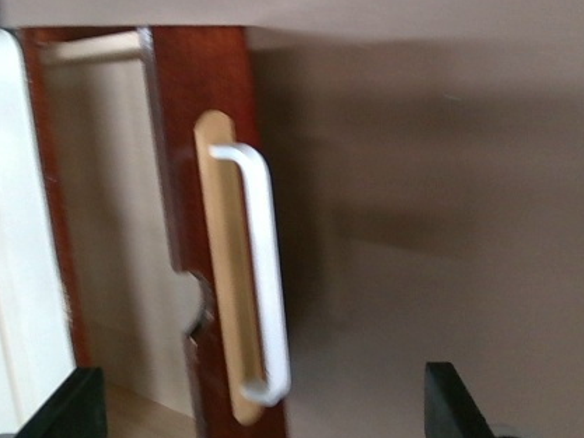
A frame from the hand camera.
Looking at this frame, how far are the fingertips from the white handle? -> 0.218 m
